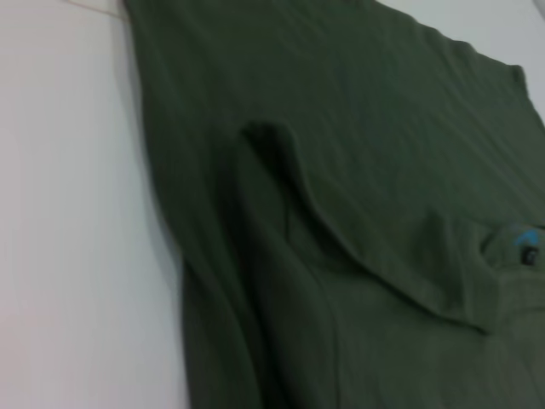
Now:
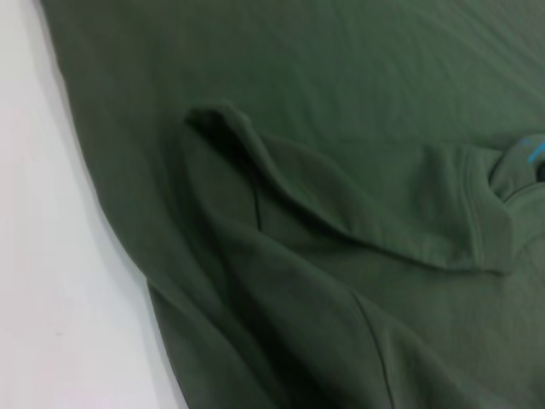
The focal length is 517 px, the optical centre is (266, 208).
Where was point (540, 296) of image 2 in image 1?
[513, 366]
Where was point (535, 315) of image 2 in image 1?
[509, 381]
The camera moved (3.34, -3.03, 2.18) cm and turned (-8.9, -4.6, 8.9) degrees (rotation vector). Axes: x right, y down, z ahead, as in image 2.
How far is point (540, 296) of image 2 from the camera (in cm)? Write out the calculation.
In image 1: (513, 366)
Lens distortion: small
Corrected for the turn = (513, 366) rotated by (8.9, 4.6, -8.9) degrees = (574, 243)
Shift in y = 243 - 296 = -53 px
Pixels from centre = 243 - 208 = 35 px
Depth = (focal length × move down - pixels from centre × move ahead) / shift = (517 × (-3.03) - 35 × 2.18) / (-53) = (-1566.51 - 76.3) / (-53) = -1642.81 / (-53) = 31.0 cm
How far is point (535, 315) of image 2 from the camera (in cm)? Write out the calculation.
In image 1: (509, 381)
Lens distortion: small
Corrected for the turn = (509, 381) rotated by (8.9, 4.6, -8.9) degrees = (571, 259)
Shift in y = 259 - 315 = -56 px
Pixels from centre = 259 - 208 = 51 px
Depth = (focal length × move down - pixels from centre × move ahead) / shift = (517 × (-3.03) - 51 × 2.18) / (-56) = (-1566.51 - 111.18) / (-56) = -1677.69 / (-56) = 30.0 cm
